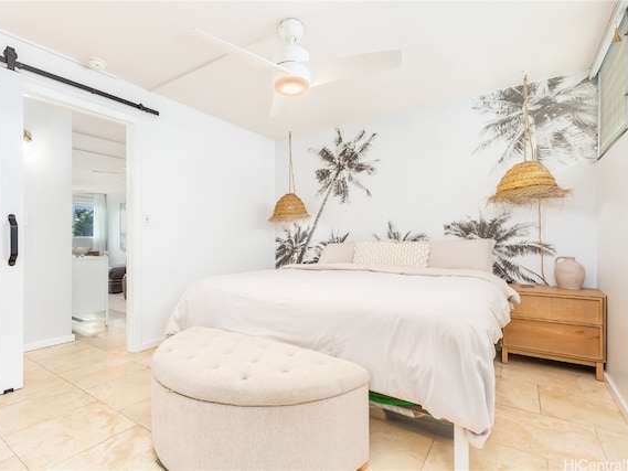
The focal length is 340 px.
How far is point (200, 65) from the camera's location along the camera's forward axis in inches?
104

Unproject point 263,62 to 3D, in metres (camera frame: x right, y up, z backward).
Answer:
(-0.27, 0.92, -1.78)

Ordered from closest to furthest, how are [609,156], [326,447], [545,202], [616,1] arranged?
[326,447]
[616,1]
[609,156]
[545,202]

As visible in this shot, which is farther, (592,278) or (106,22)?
(592,278)

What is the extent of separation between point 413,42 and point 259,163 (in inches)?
99.5

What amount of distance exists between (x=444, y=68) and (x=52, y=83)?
2985mm

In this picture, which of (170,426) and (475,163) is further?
(475,163)

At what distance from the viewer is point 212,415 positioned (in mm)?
1272

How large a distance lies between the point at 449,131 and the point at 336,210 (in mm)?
1493

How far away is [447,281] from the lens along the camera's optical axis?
7.26 ft

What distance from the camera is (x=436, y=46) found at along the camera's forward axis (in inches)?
95.8

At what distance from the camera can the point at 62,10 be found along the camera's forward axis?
1.96 metres

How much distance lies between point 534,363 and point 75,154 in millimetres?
6092

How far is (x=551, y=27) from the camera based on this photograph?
2.25 m

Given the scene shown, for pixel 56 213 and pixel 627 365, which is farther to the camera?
pixel 56 213

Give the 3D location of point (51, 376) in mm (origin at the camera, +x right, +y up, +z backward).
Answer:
(-1923, -1033, -2392)

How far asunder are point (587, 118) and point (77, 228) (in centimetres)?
954

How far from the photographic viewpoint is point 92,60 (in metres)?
2.47

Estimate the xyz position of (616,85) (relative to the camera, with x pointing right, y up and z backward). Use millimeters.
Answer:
(2002, 996, -2316)

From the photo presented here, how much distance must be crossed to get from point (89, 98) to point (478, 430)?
3.29 meters

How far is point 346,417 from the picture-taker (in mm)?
1355

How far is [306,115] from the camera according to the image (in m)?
3.77

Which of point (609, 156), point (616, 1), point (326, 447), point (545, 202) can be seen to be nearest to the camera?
point (326, 447)
